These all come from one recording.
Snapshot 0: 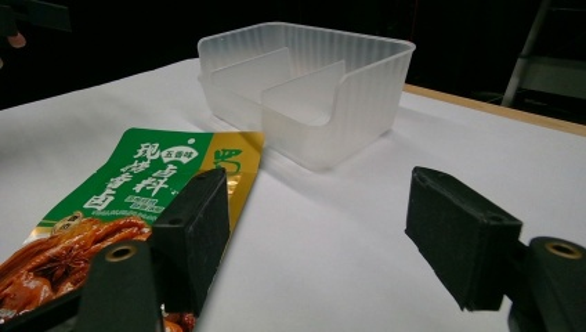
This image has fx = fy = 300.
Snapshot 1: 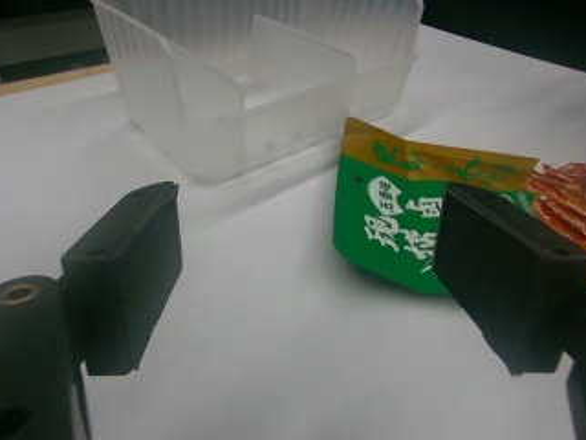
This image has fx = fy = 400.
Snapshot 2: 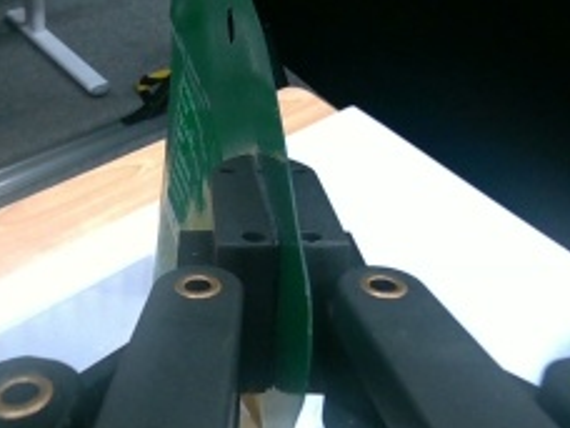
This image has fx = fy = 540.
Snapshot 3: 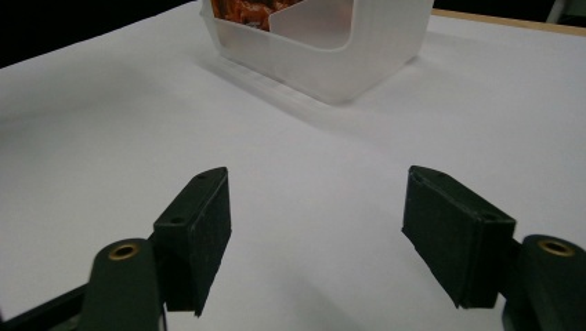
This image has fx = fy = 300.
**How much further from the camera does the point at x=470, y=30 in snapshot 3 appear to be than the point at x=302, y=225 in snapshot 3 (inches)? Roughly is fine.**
6 in

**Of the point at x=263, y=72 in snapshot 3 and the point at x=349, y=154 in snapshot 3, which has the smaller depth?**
the point at x=349, y=154 in snapshot 3

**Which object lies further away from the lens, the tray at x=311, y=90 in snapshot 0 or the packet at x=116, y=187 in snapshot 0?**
the tray

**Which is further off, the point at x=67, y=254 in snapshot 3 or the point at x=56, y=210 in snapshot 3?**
the point at x=56, y=210 in snapshot 3

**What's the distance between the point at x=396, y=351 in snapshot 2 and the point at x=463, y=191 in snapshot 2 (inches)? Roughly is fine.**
20 in

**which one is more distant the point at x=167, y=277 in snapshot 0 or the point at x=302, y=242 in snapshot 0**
the point at x=302, y=242 in snapshot 0

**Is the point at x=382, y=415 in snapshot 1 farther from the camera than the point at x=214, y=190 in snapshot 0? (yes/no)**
yes

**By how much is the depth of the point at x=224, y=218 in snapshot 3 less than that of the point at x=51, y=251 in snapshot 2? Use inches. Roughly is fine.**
12 in

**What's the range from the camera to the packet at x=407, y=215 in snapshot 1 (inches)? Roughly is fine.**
10 in

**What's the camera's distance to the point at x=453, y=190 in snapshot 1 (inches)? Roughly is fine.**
4 in

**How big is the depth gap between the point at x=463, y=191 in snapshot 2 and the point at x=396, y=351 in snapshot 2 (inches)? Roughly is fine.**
19 in

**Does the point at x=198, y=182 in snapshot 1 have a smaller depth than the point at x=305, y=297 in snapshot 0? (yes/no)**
no

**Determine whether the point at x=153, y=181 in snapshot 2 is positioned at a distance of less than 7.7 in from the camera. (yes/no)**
no

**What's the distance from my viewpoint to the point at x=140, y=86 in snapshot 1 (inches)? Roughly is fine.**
10 in

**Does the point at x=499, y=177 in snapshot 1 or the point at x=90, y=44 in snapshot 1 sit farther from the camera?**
the point at x=90, y=44 in snapshot 1

